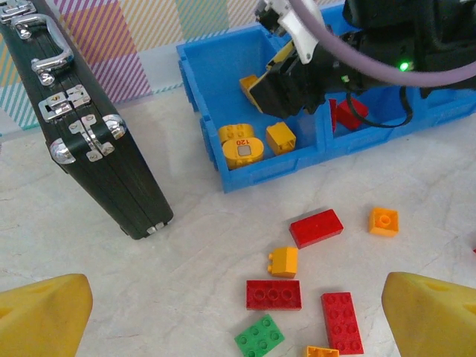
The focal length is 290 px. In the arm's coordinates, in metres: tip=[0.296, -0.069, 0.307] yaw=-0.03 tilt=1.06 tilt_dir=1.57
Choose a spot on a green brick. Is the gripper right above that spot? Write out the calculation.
Green brick: pixel (262, 336)
Where the gripper would land: (249, 354)
Offset right in the picture: about 0.016 m
Offset up in the picture: about 0.016 m
Picture right, in the arm's axes = (cos(yaw), sin(yaw)) = (cos(-0.03), sin(-0.03)) = (1.000, -0.030)
Picture up, in the arm's axes = (-sin(yaw), cos(yaw)) = (0.030, 1.000)
Move = offset right * picture right + offset up * picture up = 0.016 * (1.000, -0.030) + 0.016 * (0.030, 1.000) = (0.016, 0.016) m
Goal = tip + move = (0.296, -0.069) + (0.016, 0.016) = (0.312, -0.053) m
Distance to move = sqrt(0.016^2 + 0.016^2) = 0.023 m
Lined up (within 0.02 m)? 0.023 >= 0.02, so no
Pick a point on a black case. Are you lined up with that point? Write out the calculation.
Black case: pixel (90, 141)
Where the gripper would land: (249, 354)
Offset right in the picture: about -0.122 m
Offset up in the picture: about 0.138 m
Picture right, in the arm's axes = (cos(yaw), sin(yaw)) = (cos(-0.03), sin(-0.03)) = (1.000, -0.030)
Picture up, in the arm's axes = (-sin(yaw), cos(yaw)) = (0.030, 1.000)
Move = offset right * picture right + offset up * picture up = -0.122 * (1.000, -0.030) + 0.138 * (0.030, 1.000) = (-0.118, 0.142) m
Goal = tip + move = (0.296, -0.069) + (-0.118, 0.142) = (0.178, 0.073) m
Distance to move = sqrt((-0.118)^2 + 0.142^2) = 0.185 m
Lined up (within 0.02 m)? 0.185 >= 0.02, so no
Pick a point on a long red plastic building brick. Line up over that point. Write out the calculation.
Long red plastic building brick: pixel (338, 305)
Where the gripper would land: (249, 354)
Offset right in the picture: about 0.105 m
Offset up in the picture: about 0.047 m
Picture right, in the arm's axes = (cos(yaw), sin(yaw)) = (cos(-0.03), sin(-0.03)) = (1.000, -0.030)
Picture up, in the arm's axes = (-sin(yaw), cos(yaw)) = (0.030, 1.000)
Move = offset right * picture right + offset up * picture up = 0.105 * (1.000, -0.030) + 0.047 * (0.030, 1.000) = (0.106, 0.044) m
Goal = tip + move = (0.296, -0.069) + (0.106, 0.044) = (0.402, -0.025) m
Distance to move = sqrt(0.106^2 + 0.044^2) = 0.115 m
Lined up already (within 0.02 m)? 0.115 >= 0.02, so no
